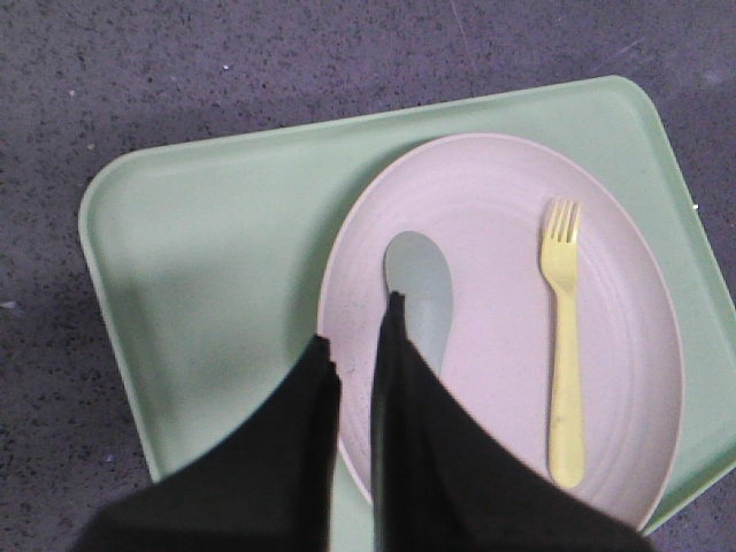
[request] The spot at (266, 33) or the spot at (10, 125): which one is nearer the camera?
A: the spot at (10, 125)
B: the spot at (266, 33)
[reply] A: the spot at (10, 125)
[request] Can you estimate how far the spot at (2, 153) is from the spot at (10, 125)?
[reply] 13 millimetres
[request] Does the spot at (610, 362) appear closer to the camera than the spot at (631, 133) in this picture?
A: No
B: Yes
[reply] B: Yes
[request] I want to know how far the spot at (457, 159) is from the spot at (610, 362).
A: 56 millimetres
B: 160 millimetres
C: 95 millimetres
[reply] B: 160 millimetres
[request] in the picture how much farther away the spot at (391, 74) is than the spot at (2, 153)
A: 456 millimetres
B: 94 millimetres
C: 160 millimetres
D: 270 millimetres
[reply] B: 94 millimetres
